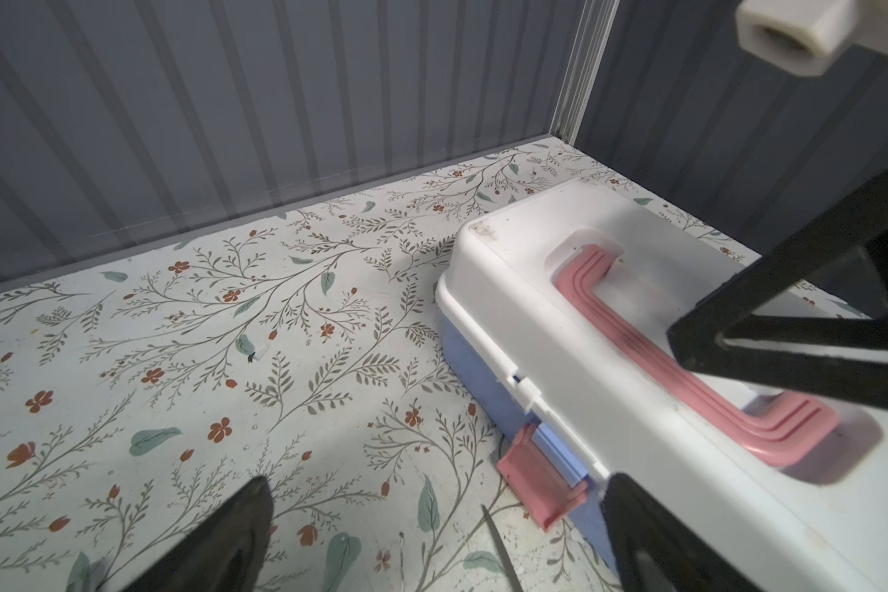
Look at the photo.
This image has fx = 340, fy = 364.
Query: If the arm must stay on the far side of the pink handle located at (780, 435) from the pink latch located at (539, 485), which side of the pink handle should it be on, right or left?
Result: right
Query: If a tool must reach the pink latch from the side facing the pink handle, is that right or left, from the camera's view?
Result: right
